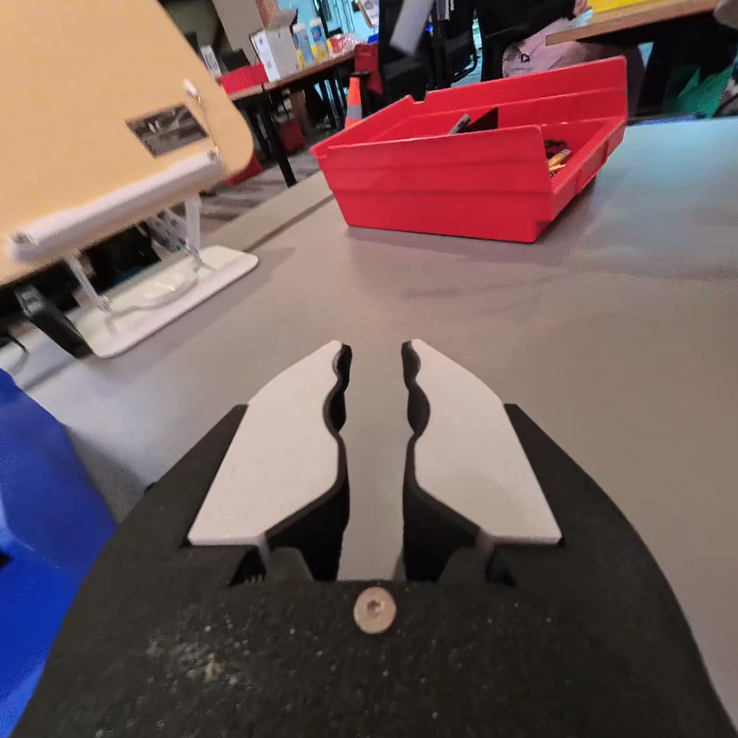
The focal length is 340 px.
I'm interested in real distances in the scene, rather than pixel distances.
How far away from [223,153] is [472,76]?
208.56 inches

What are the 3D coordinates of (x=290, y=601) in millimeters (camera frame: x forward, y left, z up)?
(50, 11, -34)

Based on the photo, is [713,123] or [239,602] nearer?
[239,602]

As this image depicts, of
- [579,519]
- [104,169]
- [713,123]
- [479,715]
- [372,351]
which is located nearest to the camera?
[479,715]

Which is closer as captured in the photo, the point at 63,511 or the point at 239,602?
the point at 239,602

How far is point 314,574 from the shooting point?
17.3cm

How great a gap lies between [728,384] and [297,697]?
25.5 cm

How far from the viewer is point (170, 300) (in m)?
0.460

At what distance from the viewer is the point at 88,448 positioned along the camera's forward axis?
0.294m

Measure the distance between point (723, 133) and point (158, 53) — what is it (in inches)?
25.51

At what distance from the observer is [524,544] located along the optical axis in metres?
0.060

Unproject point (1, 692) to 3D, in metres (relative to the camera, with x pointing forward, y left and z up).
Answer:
(0.173, 0.179, -0.159)

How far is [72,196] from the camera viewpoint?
0.330 meters

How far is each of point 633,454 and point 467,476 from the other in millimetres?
154

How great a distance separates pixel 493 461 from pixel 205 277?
0.505m

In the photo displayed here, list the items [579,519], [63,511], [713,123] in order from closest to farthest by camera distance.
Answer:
[579,519] < [63,511] < [713,123]

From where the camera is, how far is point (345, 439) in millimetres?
230

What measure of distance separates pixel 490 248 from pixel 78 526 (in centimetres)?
37.9

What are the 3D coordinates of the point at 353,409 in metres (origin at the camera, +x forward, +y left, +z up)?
(0.246, 0.010, -0.030)

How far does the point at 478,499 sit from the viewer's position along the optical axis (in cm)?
6.8

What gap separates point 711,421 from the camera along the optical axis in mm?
174

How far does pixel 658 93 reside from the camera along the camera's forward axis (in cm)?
122.9
